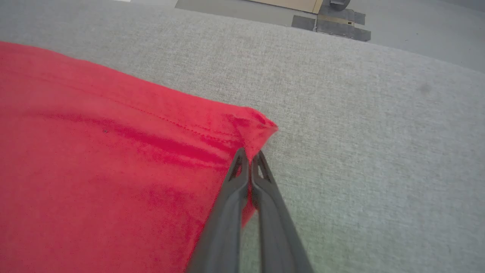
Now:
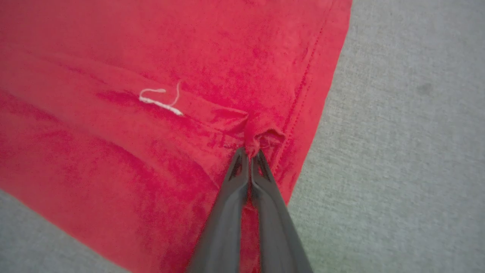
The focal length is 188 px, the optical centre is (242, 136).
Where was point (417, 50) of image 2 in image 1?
out of view
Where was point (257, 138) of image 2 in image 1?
moved
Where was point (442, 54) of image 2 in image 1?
out of view
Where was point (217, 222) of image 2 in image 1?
on the gripper
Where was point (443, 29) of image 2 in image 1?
out of view
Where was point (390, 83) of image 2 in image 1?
out of view
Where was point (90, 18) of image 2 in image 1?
out of view
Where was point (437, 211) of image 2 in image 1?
out of view
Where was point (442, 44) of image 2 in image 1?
out of view
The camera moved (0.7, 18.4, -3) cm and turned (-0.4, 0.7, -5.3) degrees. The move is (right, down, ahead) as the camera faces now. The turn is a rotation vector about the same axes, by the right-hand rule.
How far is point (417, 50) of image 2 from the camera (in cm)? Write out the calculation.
Same point in image 1: out of view, so can't triangulate
Depth by eye ≈ 13.4 cm
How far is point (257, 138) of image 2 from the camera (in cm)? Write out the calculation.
Same point in image 1: it moved, so can't triangulate
Depth by eye ≈ 10.4 cm
